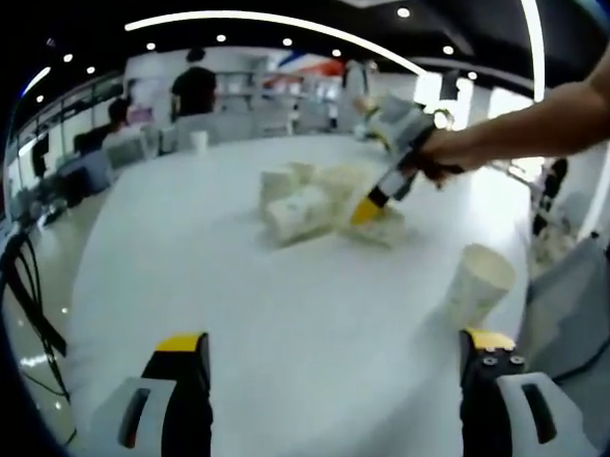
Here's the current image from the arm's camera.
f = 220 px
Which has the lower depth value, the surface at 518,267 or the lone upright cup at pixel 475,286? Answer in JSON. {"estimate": "lone upright cup at pixel 475,286"}
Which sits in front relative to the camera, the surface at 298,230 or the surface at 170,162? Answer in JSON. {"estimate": "surface at 298,230"}
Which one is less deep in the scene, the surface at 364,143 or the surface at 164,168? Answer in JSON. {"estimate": "surface at 164,168"}
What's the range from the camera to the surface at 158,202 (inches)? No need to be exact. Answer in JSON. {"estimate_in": 17}
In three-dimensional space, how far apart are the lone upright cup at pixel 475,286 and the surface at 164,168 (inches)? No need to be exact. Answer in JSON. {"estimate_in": 35}
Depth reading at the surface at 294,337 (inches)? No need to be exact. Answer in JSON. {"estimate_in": 7}
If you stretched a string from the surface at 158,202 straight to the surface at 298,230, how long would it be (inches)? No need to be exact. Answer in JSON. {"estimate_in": 14}
